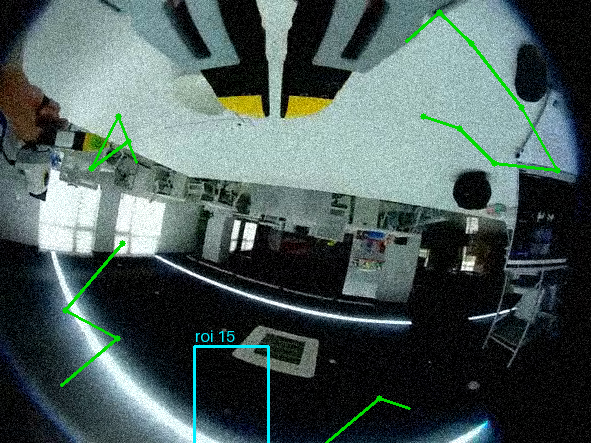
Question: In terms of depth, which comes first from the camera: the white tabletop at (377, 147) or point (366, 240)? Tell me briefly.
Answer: It looks like the white tabletop at (377, 147) is nearer.

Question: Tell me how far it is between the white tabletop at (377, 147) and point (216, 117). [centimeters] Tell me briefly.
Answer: ~38 cm

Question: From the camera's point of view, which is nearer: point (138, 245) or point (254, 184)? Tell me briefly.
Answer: Point (254, 184), it seems.

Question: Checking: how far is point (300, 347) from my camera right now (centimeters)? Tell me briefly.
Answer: Close to 201 cm.

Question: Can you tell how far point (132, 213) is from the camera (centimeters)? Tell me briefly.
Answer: 396 cm.

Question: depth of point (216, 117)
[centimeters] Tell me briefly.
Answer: Its depth is about 40 cm.

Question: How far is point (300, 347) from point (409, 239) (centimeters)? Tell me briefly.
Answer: Looks like 399 cm.

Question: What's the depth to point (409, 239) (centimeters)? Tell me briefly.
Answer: About 427 cm from the camera.

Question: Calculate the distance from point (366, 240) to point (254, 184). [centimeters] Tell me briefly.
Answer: About 308 cm, straight-line.

